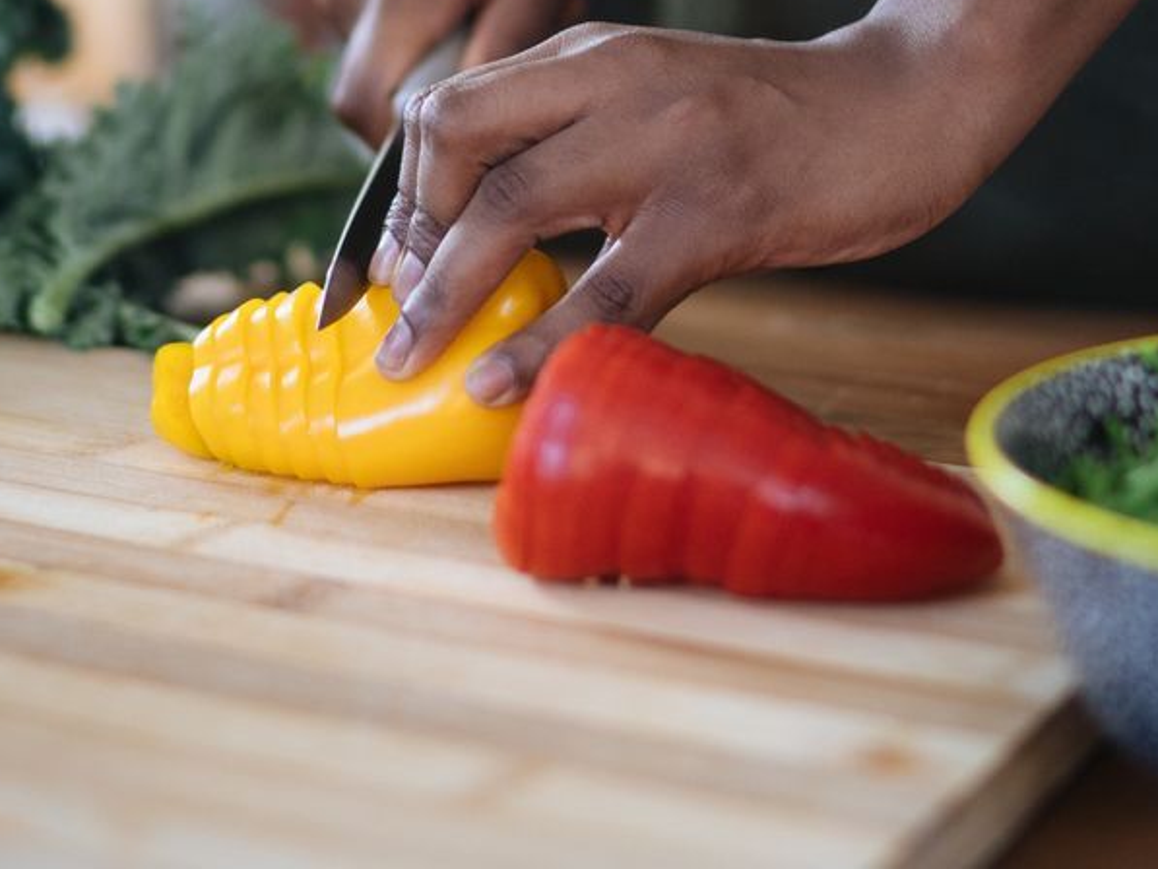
Physically, the red bell pepper at pixel (720, 485) is about 4 inches in length.
The direct distance between the knife at pixel (379, 193) and the yellow bell pepper at pixel (344, 392) works out to 2 inches.
